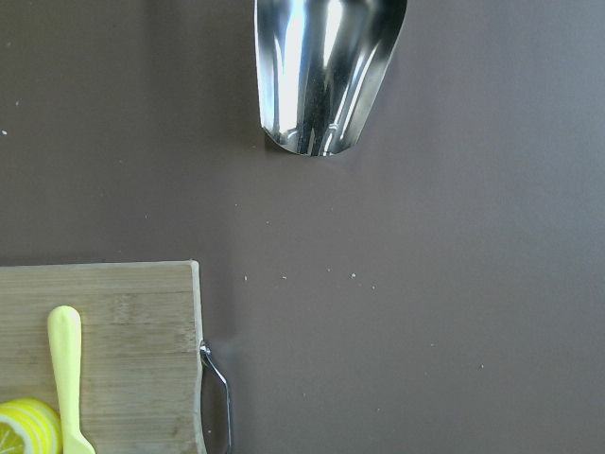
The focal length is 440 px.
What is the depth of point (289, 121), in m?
0.305
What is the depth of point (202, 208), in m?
0.324
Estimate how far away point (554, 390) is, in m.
0.333
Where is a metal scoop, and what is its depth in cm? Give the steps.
Position in the image: (327, 66)
Edges: (256, 78), (384, 78)
Size in pixels = 384 - 256 = 128 px
True size ≈ 8.7 cm
Distance from the camera = focal length * true size / size in pixels = 440 * 8.7 / 128 = 29.9 cm
